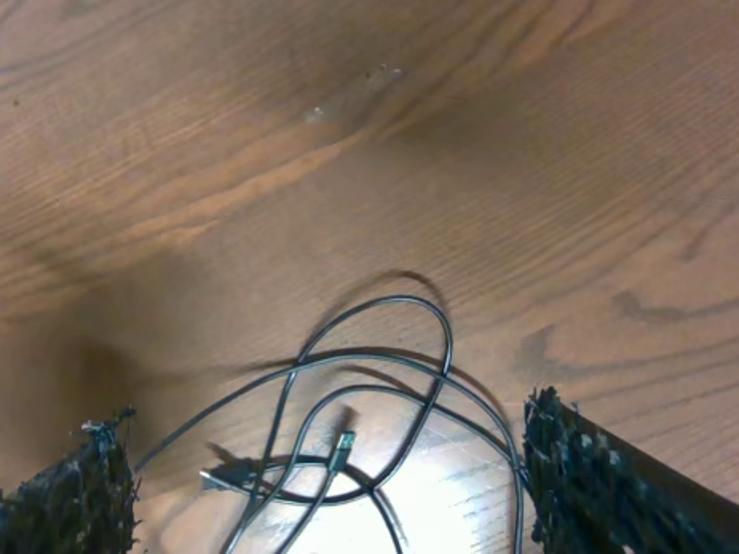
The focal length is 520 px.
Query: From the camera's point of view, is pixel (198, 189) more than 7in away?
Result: Yep
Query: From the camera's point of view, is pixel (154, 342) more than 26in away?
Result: Nope
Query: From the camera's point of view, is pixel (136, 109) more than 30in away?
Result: Nope
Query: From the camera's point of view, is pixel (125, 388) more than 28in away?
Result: Nope
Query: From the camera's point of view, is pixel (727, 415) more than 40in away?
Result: Nope
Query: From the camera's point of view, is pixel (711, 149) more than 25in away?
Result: Nope
